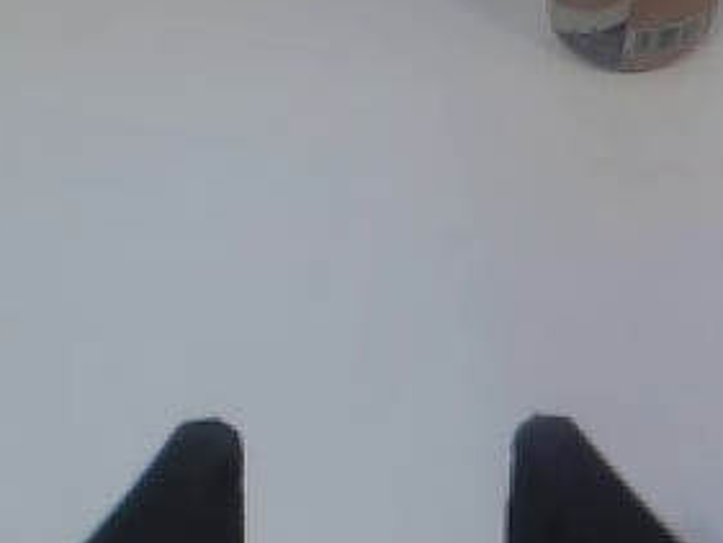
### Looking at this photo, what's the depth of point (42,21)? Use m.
The depth is 0.466 m.

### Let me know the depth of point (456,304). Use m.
Close to 0.390 m.

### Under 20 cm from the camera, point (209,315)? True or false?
False.

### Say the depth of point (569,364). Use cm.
37.7 cm from the camera.

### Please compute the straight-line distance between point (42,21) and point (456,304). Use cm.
I get 19.6 cm.

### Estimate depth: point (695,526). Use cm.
Roughly 34.9 cm.

